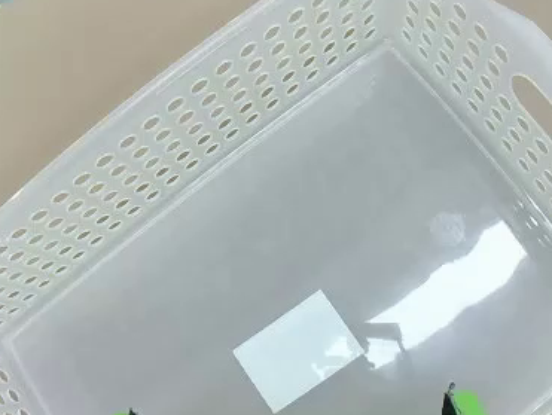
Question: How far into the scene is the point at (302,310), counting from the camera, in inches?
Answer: I'd estimate 9.5 in.

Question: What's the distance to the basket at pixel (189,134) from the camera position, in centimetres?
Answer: It's about 23.2 cm away.

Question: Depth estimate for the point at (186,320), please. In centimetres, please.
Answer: Roughly 24.9 cm from the viewpoint.

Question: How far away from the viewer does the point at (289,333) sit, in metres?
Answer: It's roughly 0.241 m from the lens.

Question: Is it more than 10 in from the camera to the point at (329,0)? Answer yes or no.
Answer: No

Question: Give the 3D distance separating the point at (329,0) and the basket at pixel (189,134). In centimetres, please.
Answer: It comes to 8.3 cm.

